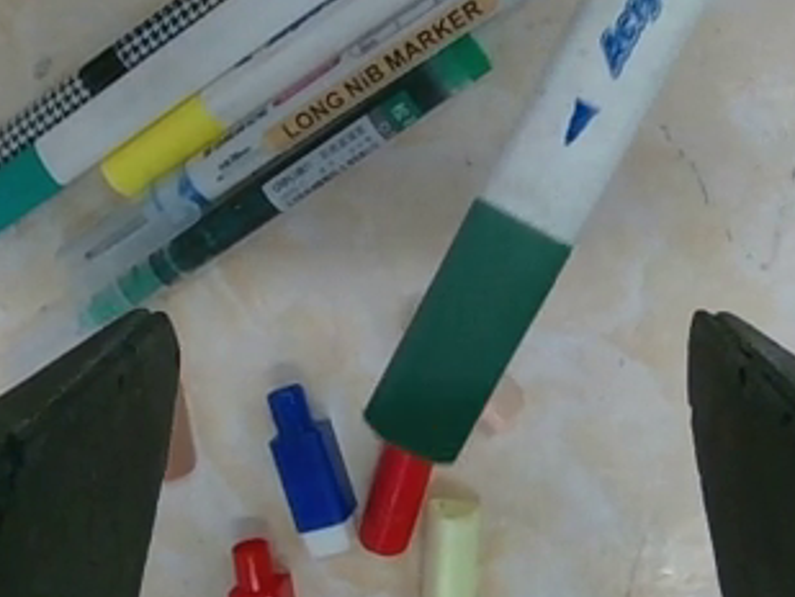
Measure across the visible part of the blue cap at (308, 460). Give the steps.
True size ≈ 3.4 cm
Endpoints: (285, 385), (329, 525)
Size in the image = √((329 − 285)² + (525 − 385)²) = 147 px
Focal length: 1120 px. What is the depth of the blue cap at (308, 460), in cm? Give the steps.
Depth = focal length × true size / size in the image = 1120 × 3.4 / 147 = 25.9 cm
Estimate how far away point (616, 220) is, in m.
0.25
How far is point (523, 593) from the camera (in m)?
0.26
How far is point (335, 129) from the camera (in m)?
0.25
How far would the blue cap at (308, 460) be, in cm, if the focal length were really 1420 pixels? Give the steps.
Depth = focal length × true size / size in the image = 1420 × 3.4 / 147 = 32.8 cm
